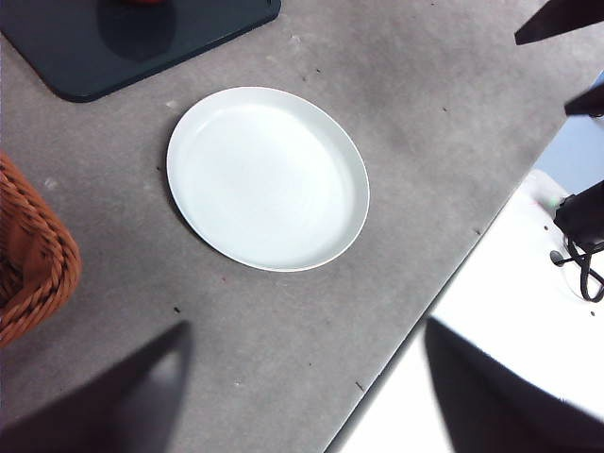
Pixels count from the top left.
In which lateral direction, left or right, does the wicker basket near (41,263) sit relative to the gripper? left
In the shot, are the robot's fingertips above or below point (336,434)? above
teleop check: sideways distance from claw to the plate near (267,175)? 4.0 cm left
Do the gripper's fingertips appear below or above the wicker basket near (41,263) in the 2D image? below
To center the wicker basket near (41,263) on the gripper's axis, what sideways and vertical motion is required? 16.2 cm left; 4.0 cm down
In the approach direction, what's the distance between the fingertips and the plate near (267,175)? 28.4 cm
